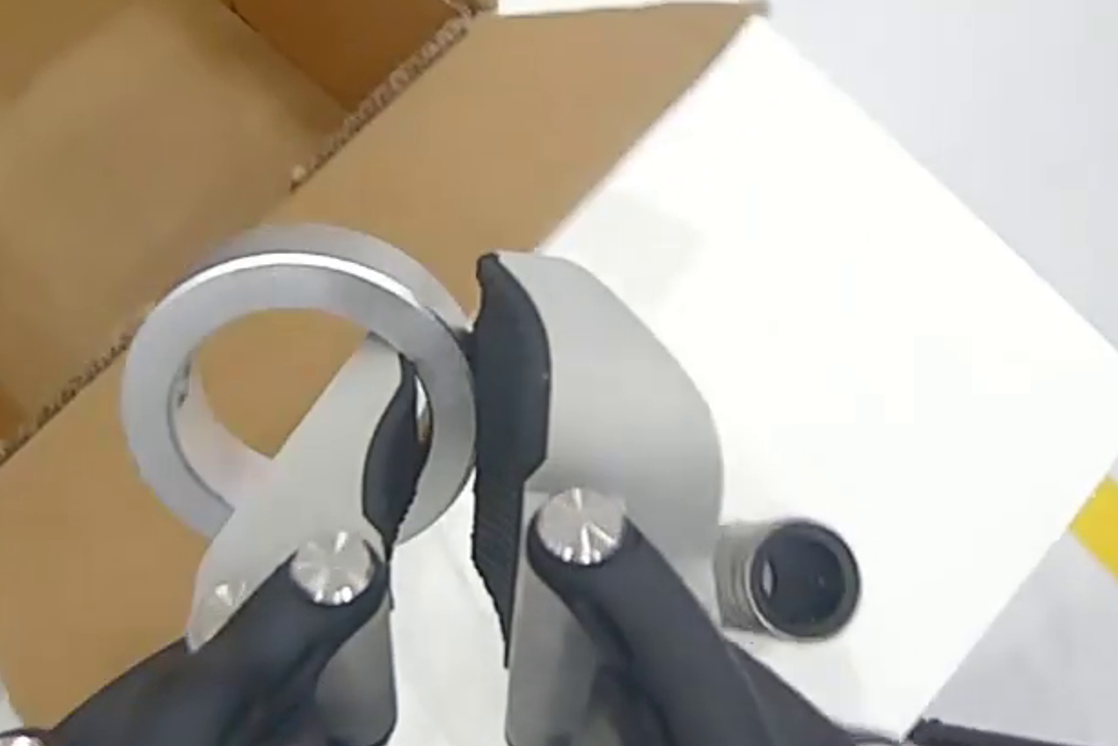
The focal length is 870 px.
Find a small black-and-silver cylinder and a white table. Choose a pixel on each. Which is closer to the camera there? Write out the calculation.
Small black-and-silver cylinder: at (790, 571), depth ≈ 35.7 cm
White table: at (943, 310), depth ≈ 46.2 cm
Depths: 35.7 < 46.2
Answer: small black-and-silver cylinder
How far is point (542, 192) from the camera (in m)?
0.196
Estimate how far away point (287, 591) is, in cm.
8.3
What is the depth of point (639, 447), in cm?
9.4
